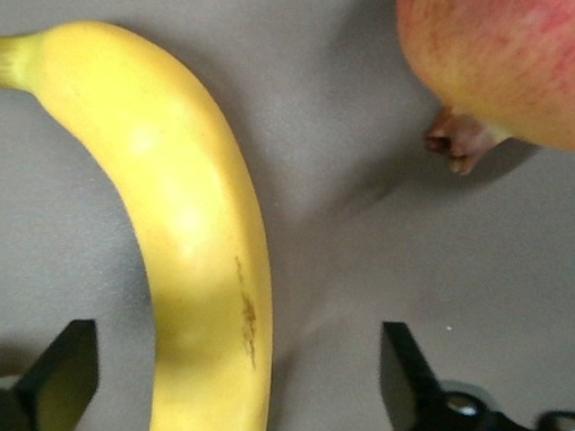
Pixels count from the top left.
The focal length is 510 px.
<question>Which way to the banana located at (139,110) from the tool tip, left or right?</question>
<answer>Left.</answer>
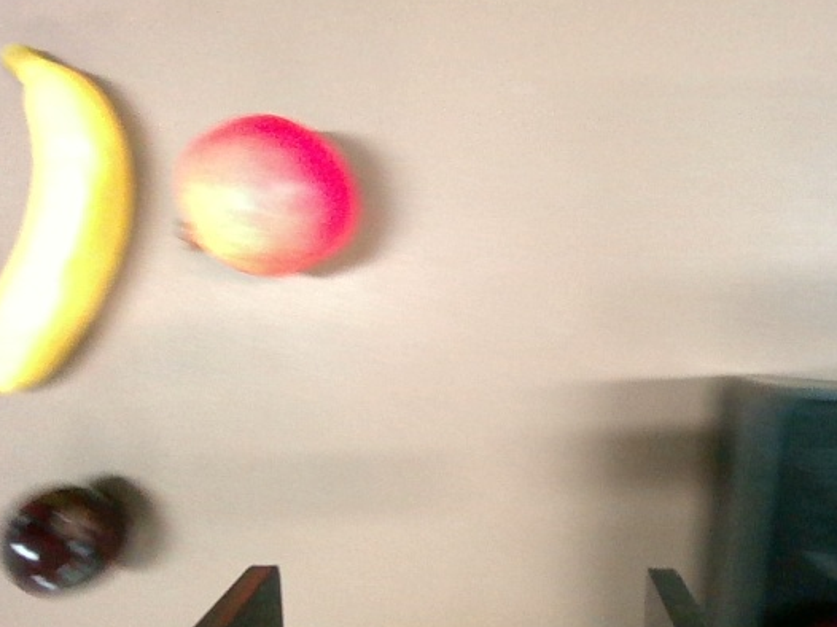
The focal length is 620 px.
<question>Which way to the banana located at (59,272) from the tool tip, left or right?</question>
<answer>Left.</answer>
